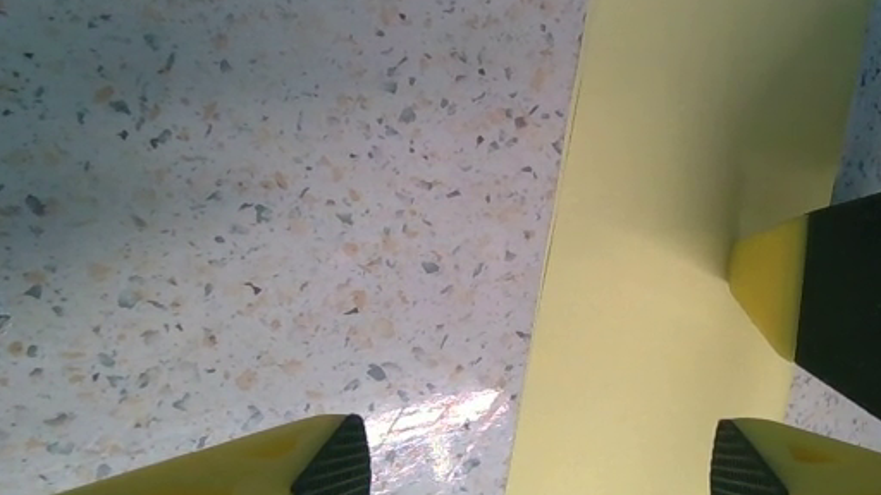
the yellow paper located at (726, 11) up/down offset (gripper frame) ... up 0.034 meters
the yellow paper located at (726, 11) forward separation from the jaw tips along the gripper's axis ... 0.133 meters
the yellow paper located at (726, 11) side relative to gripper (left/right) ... right
